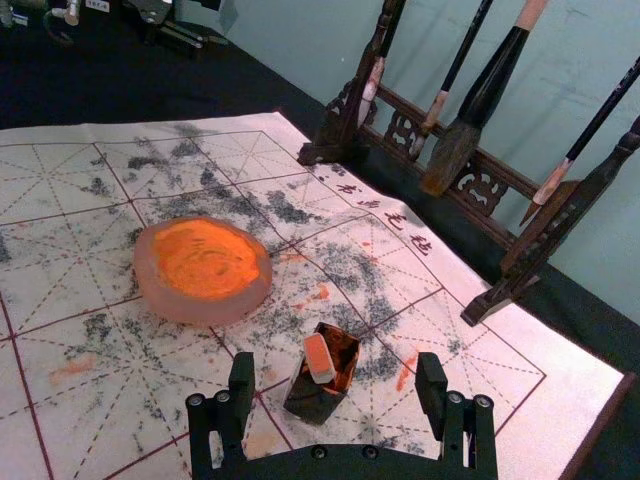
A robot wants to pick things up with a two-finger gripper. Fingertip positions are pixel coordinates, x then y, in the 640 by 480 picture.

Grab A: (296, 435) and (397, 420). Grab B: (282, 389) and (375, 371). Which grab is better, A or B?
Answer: B

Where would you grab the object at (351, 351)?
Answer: [[282, 343], [371, 382]]

